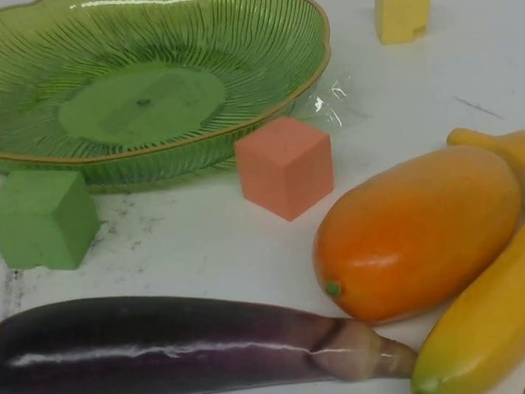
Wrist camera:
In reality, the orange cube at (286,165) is 0.054 m wide.
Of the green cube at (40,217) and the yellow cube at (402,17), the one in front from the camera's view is the green cube.
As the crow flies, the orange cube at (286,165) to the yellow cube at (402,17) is 0.212 m.
